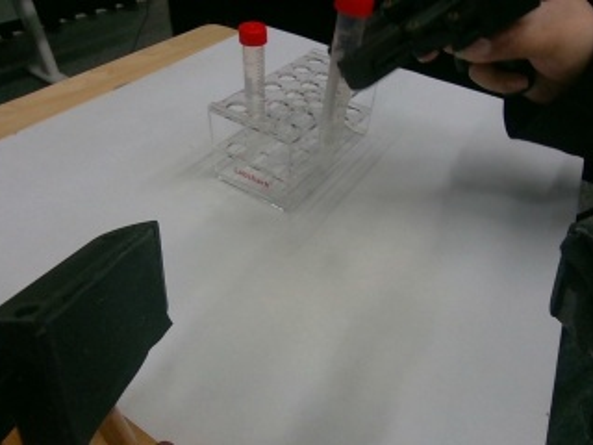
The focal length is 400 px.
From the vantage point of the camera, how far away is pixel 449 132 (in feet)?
1.478

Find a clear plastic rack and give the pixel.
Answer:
[286, 147]

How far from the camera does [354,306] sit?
0.920 ft

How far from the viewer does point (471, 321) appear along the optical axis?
0.274 m

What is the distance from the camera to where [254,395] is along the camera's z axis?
0.235 metres

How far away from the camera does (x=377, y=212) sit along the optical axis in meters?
0.351

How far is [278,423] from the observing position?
224 millimetres

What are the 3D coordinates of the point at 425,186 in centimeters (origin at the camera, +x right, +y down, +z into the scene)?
(12.4, -3.5, 38.0)

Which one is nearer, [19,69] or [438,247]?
[438,247]

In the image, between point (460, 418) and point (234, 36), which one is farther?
point (234, 36)

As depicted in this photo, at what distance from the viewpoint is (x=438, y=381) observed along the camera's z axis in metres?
0.243

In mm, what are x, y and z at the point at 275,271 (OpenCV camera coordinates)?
(-15, 36, 300)

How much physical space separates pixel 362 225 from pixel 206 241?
0.419ft

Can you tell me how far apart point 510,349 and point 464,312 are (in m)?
0.037

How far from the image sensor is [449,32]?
0.216 metres

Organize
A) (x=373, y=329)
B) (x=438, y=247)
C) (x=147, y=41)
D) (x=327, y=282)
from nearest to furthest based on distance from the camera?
(x=373, y=329)
(x=327, y=282)
(x=438, y=247)
(x=147, y=41)

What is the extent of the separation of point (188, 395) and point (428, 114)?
40.3cm

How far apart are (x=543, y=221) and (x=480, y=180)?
0.229 feet
